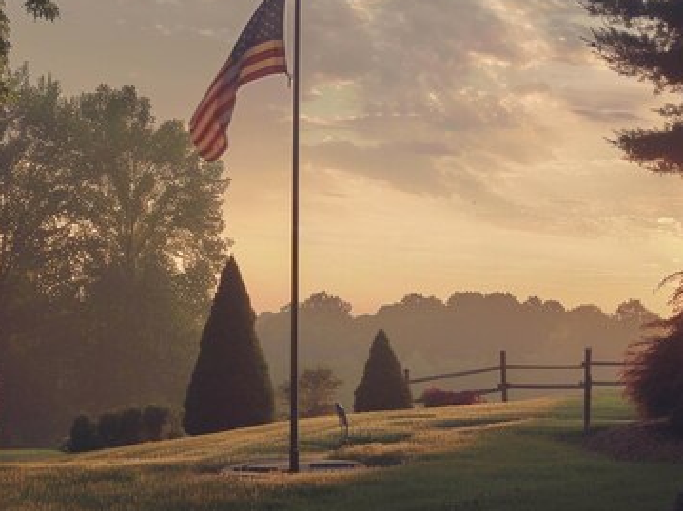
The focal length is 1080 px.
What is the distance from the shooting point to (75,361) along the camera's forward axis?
2309 inches

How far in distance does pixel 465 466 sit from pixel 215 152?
5907 millimetres

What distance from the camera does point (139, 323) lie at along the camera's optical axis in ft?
186

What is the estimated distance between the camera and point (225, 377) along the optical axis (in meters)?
31.4

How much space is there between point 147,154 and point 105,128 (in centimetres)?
261

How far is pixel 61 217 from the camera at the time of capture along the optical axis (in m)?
58.8

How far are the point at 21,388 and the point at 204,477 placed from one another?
43.8m

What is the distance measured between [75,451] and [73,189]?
1102 inches

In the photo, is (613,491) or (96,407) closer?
(613,491)

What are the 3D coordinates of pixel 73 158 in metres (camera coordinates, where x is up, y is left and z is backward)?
(5.11, 14.05, -58.24)

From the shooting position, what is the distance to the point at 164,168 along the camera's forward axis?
195 ft

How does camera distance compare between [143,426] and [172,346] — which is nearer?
[143,426]

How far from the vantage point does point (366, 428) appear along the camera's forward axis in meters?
22.7

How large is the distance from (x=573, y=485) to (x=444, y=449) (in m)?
4.54

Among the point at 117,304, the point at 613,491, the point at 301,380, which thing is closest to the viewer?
the point at 613,491

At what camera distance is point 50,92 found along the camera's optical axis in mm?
60569

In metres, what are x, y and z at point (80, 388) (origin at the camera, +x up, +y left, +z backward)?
(-7.07, 13.78, -58.79)

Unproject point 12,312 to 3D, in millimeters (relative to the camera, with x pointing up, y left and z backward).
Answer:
(-2923, 16790, -56990)

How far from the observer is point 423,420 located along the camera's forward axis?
24428 mm

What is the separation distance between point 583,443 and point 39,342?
43.4 metres

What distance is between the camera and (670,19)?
29272mm

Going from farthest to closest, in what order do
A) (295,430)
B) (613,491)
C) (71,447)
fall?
1. (71,447)
2. (295,430)
3. (613,491)

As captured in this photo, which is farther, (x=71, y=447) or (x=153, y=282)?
(x=153, y=282)
